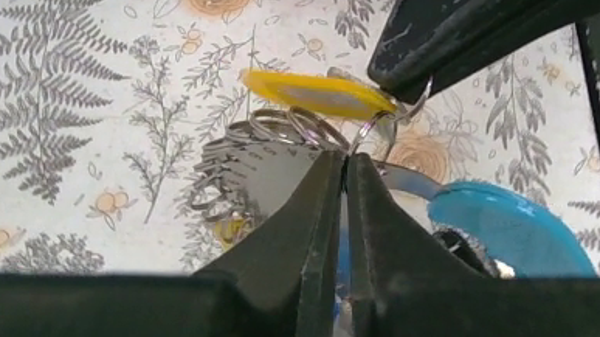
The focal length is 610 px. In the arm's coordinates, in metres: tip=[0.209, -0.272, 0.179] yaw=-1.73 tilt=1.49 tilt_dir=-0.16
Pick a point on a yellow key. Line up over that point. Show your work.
Yellow key: pixel (326, 95)
Where the gripper would land: (339, 327)
Offset right in the image: about -0.004 m
Offset up in the image: about 0.017 m
Image right, in the arm's axes = (cos(yaw), sin(yaw)) = (cos(-1.73), sin(-1.73)) = (-0.159, -0.987)
Image up, in the arm's axes = (-sin(yaw), cos(yaw)) = (0.987, -0.159)
Move = offset right * image right + offset up * image up = -0.004 * (-0.159, -0.987) + 0.017 * (0.987, -0.159) = (0.017, 0.001) m
Goal = tip + move = (0.209, -0.272) + (0.017, 0.001) = (0.226, -0.271) m
Distance to move = sqrt(0.017^2 + 0.001^2) = 0.017 m
Lined up already (within 0.02 m)? 0.017 < 0.02, so yes
